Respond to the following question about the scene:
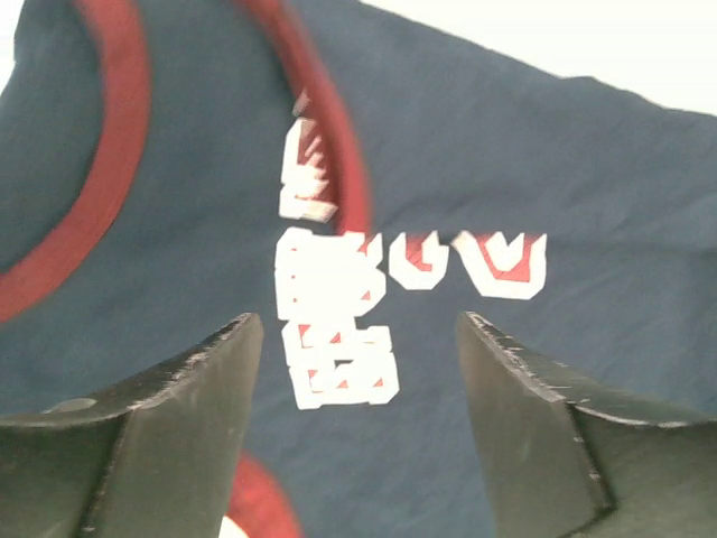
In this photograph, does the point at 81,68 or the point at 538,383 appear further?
the point at 81,68

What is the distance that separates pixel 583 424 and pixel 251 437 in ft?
0.654

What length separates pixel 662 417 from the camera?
0.062 meters

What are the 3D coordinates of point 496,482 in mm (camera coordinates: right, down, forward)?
(34, 53, 109)

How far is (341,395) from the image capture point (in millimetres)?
248

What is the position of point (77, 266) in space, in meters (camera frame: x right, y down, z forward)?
(-0.130, -0.003, 0.198)

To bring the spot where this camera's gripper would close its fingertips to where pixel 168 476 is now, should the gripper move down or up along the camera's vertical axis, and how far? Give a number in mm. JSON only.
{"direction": "down", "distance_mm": 20}

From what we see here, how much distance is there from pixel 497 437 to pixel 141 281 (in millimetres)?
176

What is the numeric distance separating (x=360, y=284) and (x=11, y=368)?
16.7 cm

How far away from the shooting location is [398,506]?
0.875ft

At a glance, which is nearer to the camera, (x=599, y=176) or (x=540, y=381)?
(x=540, y=381)

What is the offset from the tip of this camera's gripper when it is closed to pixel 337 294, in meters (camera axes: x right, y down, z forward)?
(-0.012, -0.006, 0.095)

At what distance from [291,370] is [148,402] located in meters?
0.164

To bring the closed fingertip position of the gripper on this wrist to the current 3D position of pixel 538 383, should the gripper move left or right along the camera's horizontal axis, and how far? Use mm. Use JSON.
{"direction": "right", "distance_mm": 37}

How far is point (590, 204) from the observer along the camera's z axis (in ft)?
1.039

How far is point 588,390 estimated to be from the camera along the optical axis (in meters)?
0.083

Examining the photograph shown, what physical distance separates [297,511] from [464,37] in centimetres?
29.8

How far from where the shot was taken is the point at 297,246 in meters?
0.236

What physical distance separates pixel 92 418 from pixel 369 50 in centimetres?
23.9

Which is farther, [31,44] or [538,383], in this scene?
[31,44]

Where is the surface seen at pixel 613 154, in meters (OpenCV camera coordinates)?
(0.187, -0.088, 0.323)

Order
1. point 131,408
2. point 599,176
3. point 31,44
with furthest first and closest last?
point 599,176 > point 31,44 > point 131,408

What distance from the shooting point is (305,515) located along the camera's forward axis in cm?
24.4

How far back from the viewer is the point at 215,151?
21.9 cm

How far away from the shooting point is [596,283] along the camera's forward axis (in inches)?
12.66

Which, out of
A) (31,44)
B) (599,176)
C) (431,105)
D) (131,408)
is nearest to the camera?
(131,408)

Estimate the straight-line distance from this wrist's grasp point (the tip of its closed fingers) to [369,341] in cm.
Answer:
10.5
